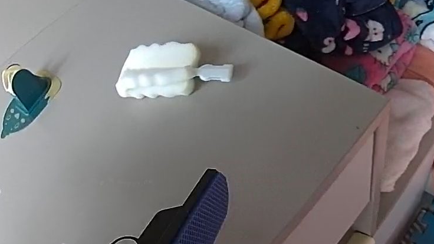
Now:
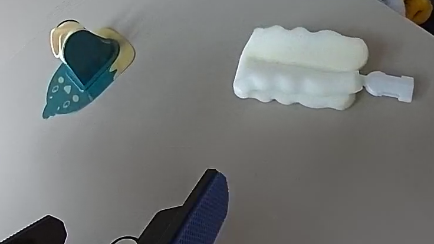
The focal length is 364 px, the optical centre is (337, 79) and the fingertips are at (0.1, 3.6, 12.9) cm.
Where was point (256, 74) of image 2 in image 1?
[128, 78]
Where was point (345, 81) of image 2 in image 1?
[181, 73]
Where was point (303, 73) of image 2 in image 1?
[155, 72]
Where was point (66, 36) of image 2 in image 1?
[13, 75]
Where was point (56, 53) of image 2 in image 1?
[7, 88]
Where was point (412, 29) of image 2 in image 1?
[245, 35]
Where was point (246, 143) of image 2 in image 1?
[139, 135]
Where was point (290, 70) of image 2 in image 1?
[147, 72]
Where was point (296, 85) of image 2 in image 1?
[151, 81]
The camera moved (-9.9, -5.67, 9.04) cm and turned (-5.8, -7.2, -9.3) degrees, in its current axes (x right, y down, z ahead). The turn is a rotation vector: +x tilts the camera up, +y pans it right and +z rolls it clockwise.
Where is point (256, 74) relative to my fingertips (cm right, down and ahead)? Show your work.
In image 1: (128, 78)
Lens distortion: too large to triangulate
Estimated depth ≈ 22.8 cm
Right of the camera = (x - centre x) * depth / focal length = (256 - 337) * 22.8 / 364 = -5.1 cm
Down from the camera = (y - centre y) * depth / focal length = (74 - 79) * 22.8 / 364 = -0.3 cm
Offset = (right, down, depth) - fingertips = (-5.1, -0.3, 22.8) - (0.1, 3.6, 12.9) = (-5.2, -3.9, 9.9) cm
Would the fingertips close on that exact spot? no
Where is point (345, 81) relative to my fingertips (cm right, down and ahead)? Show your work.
In image 1: (181, 73)
Lens distortion: too large to triangulate
Estimated depth ≈ 22.5 cm
Right of the camera = (x - centre x) * depth / focal length = (345 - 337) * 22.5 / 364 = 0.5 cm
Down from the camera = (y - centre y) * depth / focal length = (81 - 79) * 22.5 / 364 = 0.1 cm
Offset = (right, down, depth) - fingertips = (0.5, 0.1, 22.5) - (0.1, 3.6, 12.9) = (0.4, -3.5, 9.6) cm
Would the fingertips close on that exact spot? no
